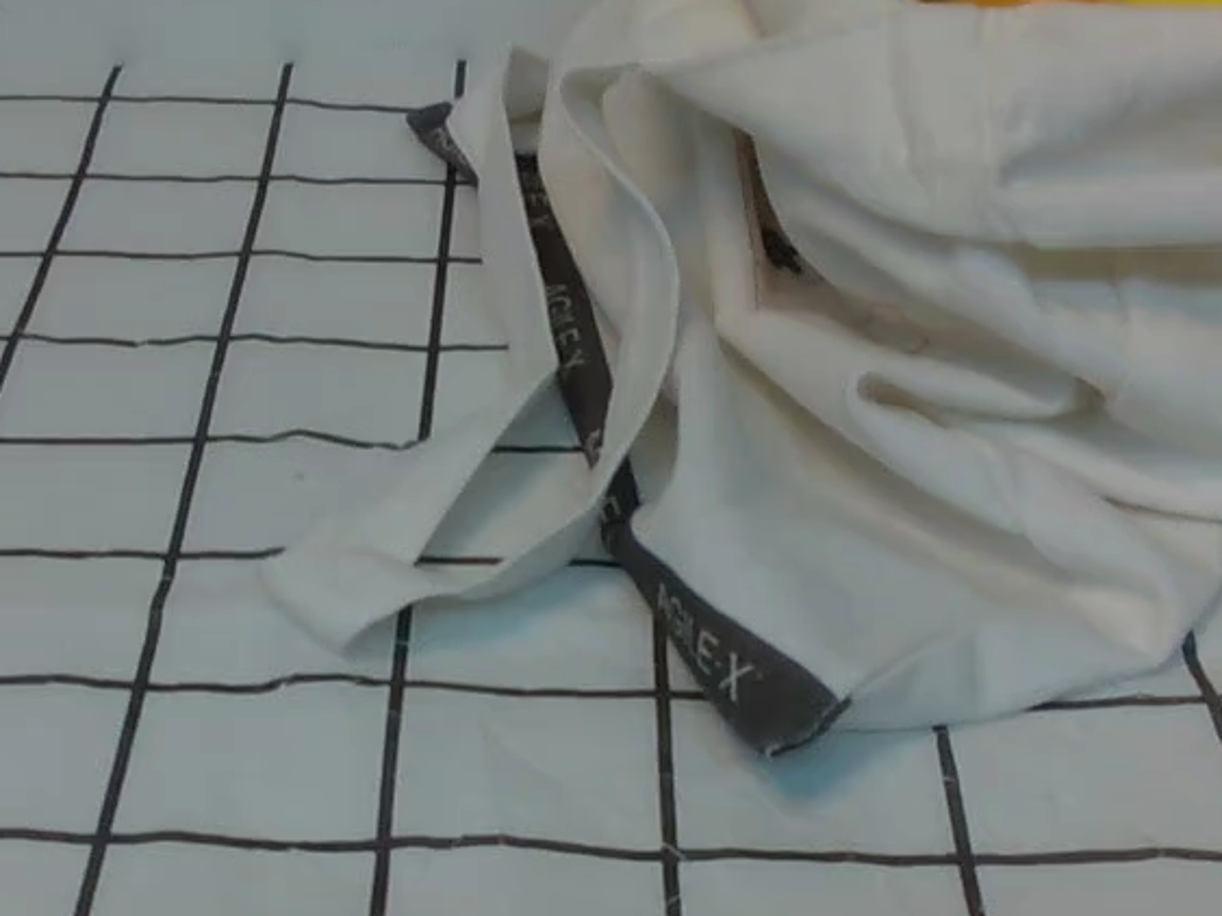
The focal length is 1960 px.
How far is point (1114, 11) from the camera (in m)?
0.337
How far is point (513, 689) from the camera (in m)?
0.355
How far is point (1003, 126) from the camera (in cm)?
33.7
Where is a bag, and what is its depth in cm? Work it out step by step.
Location: (1170, 231)
Opposite edges: (1049, 5), (1049, 697)
Size in the image = 697 − 5 = 692 px
Real size ≈ 11.8 cm
Depth = focal length × real size / size in the image = 1960 × 11.8 / 692 = 33.4 cm
